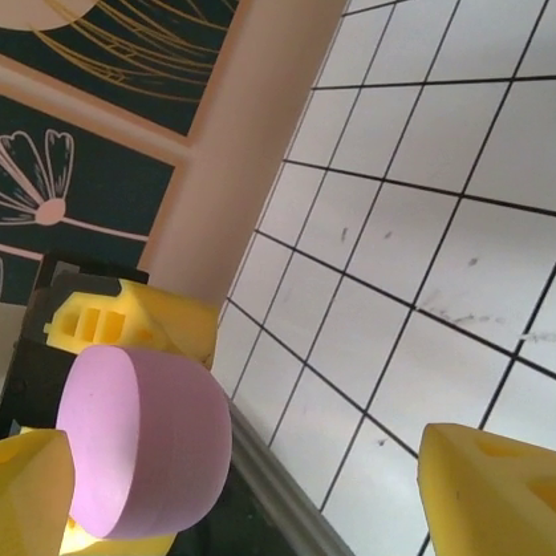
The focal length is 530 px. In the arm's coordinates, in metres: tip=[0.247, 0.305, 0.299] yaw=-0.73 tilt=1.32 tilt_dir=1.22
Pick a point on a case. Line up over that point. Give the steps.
Case: pixel (147, 438)
Spot straight below the gripper: right of the picture
Error right in the picture ≈ -0.019 m
Error up in the picture ≈ 0.007 m
Picture right, in the arm's axes = (cos(yaw), sin(yaw)) = (cos(-0.73), sin(-0.73)) = (0.745, -0.667)
Picture up, in the arm's axes = (-sin(yaw), cos(yaw)) = (0.667, 0.745)
Move = error right × picture right + error up × picture up = -0.019 × (0.745, -0.667) + 0.007 × (0.667, 0.745) = (-0.009, 0.018) m
Target = tip + move = (0.247, 0.305) + (-0.009, 0.018) = (0.238, 0.323) m
Length of the move = √((-0.009)² + 0.018²) = 0.02012 m
Lined up to begin with (within 0.02 m)? 0.02012 ≥ 0.02, so no
